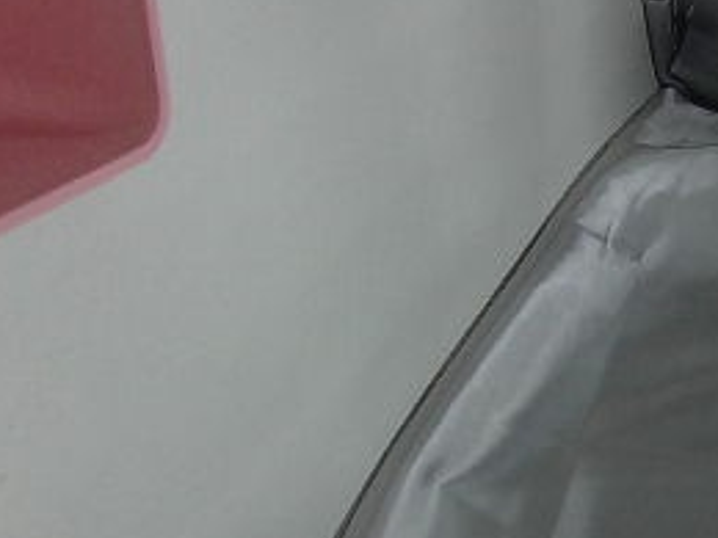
| depth order the surface at column 608, row 37 vs the surface at column 266, row 335 - farther | surface at column 608, row 37 |
| sensor-to-surface at column 603, row 136 distance (meters) | 1.11 |
| the surface at column 603, row 136 → the surface at column 608, row 37 length (meters) | 0.09 |
| camera proximity the surface at column 669, row 462 vs the surface at column 316, row 59 | surface at column 316, row 59 |
| the surface at column 404, row 155 depth (from camera) (meters) | 0.74 |
